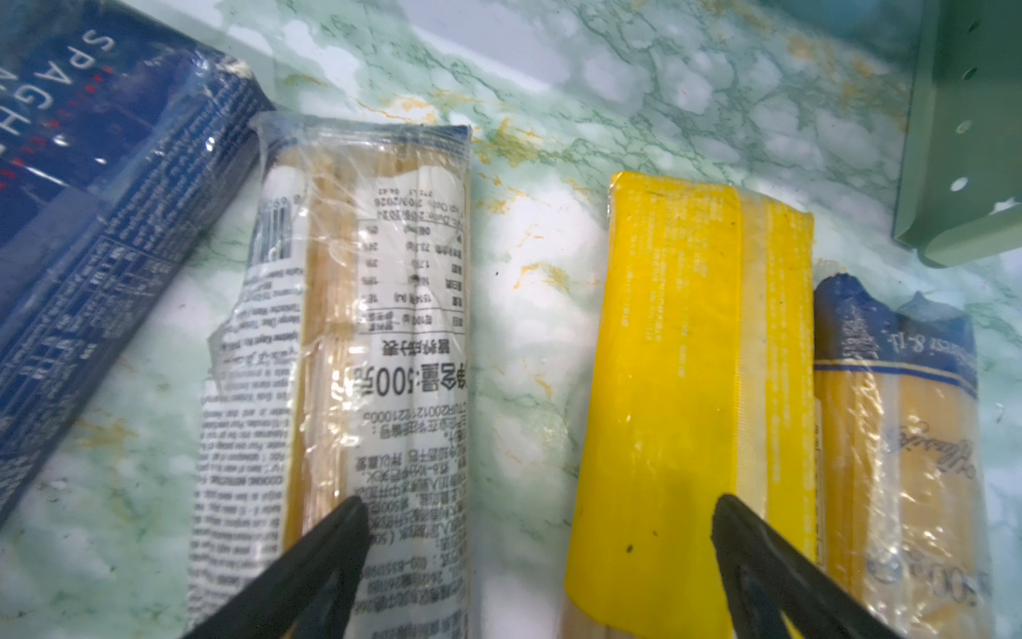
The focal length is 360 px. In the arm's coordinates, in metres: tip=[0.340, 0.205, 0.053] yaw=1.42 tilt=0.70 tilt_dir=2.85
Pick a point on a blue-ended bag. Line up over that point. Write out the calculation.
Blue-ended bag: pixel (129, 149)
Going straight down, the gripper lands at: (522, 479)
Error right in the image ~ -0.122 m
Error up in the image ~ 0.097 m
Image right, in the arm's axes = (cos(yaw), sin(yaw)) = (cos(1.42), sin(1.42)) = (0.150, 0.989)
Image up, in the arm's axes = (-sin(yaw), cos(yaw)) = (-0.989, 0.150)
Move = error right * image right + error up * image up = -0.122 * (0.150, 0.989) + 0.097 * (-0.989, 0.150) = (-0.114, -0.106) m
Target = tip + move = (0.340, 0.205) + (-0.114, -0.106) = (0.226, 0.099) m
Length of the move = sqrt((-0.114)**2 + (-0.106)**2) = 0.156 m
Already lined up (within 0.02 m)? 0.156 >= 0.02, so no
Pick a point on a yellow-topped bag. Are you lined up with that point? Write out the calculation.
Yellow-topped bag: pixel (700, 404)
Going straight down, the gripper lands at: (522, 479)
Error right in the image ~ 0.054 m
Error up in the image ~ 0.025 m
Image right, in the arm's axes = (cos(yaw), sin(yaw)) = (cos(1.42), sin(1.42)) = (0.150, 0.989)
Image up, in the arm's axes = (-sin(yaw), cos(yaw)) = (-0.989, 0.150)
Move = error right * image right + error up * image up = 0.054 * (0.150, 0.989) + 0.025 * (-0.989, 0.150) = (-0.017, 0.057) m
Target = tip + move = (0.340, 0.205) + (-0.017, 0.057) = (0.323, 0.262) m
Length of the move = sqrt((-0.017)**2 + 0.057**2) = 0.059 m
Lined up (within 0.02 m)? 0.059 >= 0.02, so no
